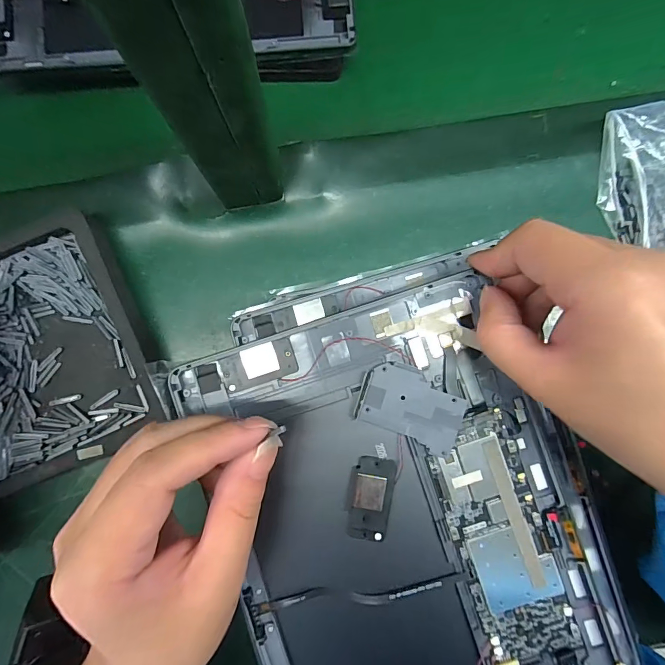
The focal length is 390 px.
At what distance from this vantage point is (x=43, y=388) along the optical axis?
0.857 feet

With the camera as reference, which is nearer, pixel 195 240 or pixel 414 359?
pixel 414 359

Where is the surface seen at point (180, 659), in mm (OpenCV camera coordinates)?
(-58, 124, 148)

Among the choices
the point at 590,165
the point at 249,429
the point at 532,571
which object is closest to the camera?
the point at 249,429

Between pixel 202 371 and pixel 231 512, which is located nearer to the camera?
pixel 231 512

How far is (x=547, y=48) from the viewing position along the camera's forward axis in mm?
306

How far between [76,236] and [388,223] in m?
0.21

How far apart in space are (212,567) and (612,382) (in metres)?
0.16

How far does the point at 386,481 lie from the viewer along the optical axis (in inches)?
7.62

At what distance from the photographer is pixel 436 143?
28.2cm

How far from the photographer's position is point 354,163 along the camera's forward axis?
27.7cm

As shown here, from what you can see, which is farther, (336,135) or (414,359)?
(336,135)

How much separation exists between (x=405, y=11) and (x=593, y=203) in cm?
20.7

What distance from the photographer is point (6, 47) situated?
26.6cm

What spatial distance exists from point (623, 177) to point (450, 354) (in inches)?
8.21

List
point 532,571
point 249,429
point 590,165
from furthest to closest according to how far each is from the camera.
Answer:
point 590,165 > point 532,571 > point 249,429

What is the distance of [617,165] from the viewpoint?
280mm

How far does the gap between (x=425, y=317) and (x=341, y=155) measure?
147 mm

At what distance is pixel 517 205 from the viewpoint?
28.3 centimetres

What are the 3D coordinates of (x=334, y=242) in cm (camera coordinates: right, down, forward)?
(0.1, -6.5, 28.0)

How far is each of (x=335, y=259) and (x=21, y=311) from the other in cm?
21.3

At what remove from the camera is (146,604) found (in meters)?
0.13

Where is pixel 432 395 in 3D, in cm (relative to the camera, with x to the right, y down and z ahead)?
(4.9, 3.1, 19.0)
